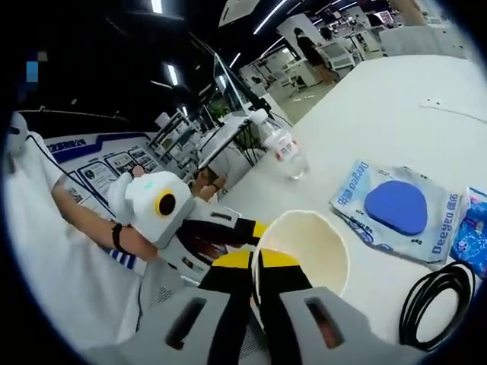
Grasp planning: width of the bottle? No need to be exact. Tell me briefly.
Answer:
Probably around 5 centimetres.
